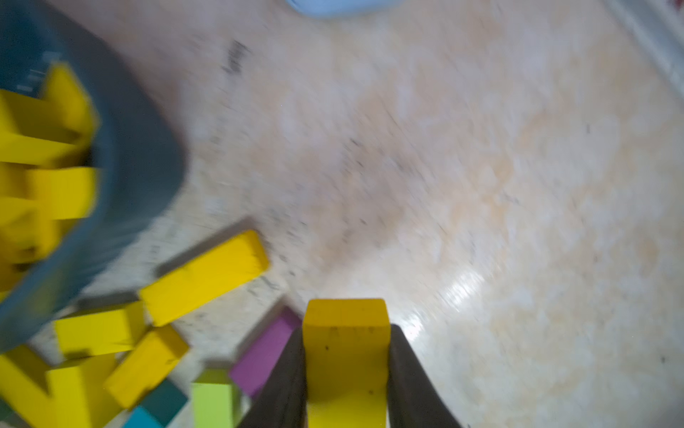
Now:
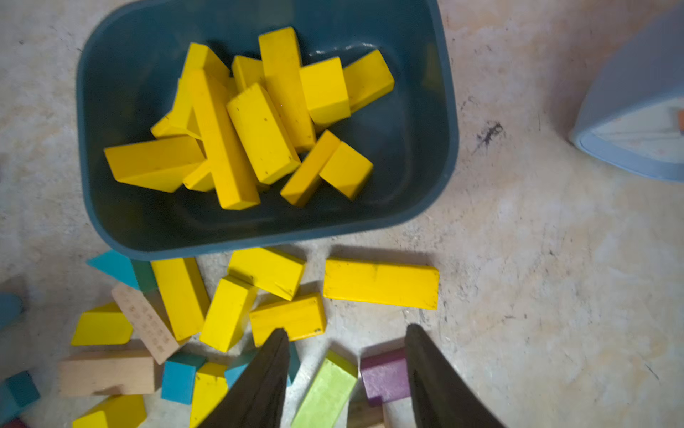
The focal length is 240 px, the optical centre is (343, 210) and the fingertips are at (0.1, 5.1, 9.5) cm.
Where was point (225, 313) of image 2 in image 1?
[69, 402]
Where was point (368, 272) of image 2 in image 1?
[183, 277]
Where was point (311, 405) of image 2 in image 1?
out of view
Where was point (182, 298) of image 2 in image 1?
[35, 408]
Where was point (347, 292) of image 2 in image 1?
[176, 309]
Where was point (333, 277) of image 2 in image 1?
[154, 303]
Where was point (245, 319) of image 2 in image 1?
[101, 392]
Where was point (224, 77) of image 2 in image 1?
out of view
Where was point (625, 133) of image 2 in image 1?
out of view
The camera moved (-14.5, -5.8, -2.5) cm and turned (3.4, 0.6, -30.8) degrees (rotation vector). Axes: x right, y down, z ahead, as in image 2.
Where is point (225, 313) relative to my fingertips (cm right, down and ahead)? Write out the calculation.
In image 1: (69, 402)
Lens distortion: small
With the camera's turn undone = (69, 402) rotated by (-3.4, -0.6, 30.8) degrees = (-12, 249)
Disparity in x = -12 − 225 = -237 px
Pixels from centre = -12 − 343 = -355 px
Depth = (focal length × move right − pixels from centre × move ahead) ÷ disparity = (240 × (-14.5) − (-355) × (-2.5)) ÷ (-237) = (-3480 − 887.5) ÷ (-237) = -4367.5 ÷ (-237) = 18.4 cm
Right of the camera ≈ -9.1 cm
Down from the camera ≈ 7.3 cm
Offset = (right, down, depth) − fingertips = (-9.1, 7.3, 18.4) − (0.1, 5.1, 9.5) = (-9.2, 2.2, 8.9) cm
Would the fingertips close on that exact spot? no
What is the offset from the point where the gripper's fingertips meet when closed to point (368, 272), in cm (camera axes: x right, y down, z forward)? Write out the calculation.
In image 1: (183, 277)
Lens distortion: small
With the camera's turn undone = (183, 277) rotated by (-3.4, -0.6, 30.8) degrees = (163, 198)
Disparity in x = 163 − 368 = -205 px
Pixels from centre = 163 − 343 = -180 px
Depth = (focal length × move right − pixels from centre × move ahead) ÷ disparity = (240 × (-14.5) − (-180) × (-2.5)) ÷ (-205) = (-3480 − 450) ÷ (-205) = -3930 ÷ (-205) = 19.2 cm
Right of the camera ≈ 2.0 cm
Down from the camera ≈ 4.6 cm
Offset = (right, down, depth) − fingertips = (2.0, 4.6, 19.2) − (0.1, 5.1, 9.5) = (1.9, -0.5, 9.7) cm
Would the fingertips close on that exact spot? no
